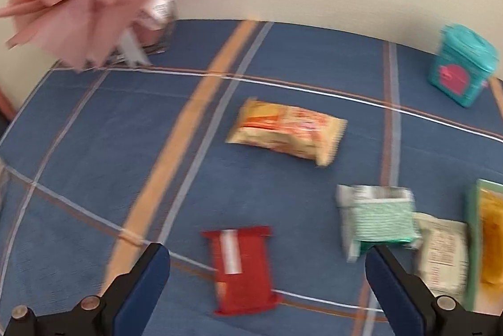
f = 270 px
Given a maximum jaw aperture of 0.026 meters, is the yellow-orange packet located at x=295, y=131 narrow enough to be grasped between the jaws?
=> No
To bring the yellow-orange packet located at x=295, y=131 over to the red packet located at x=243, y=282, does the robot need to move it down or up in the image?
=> Down
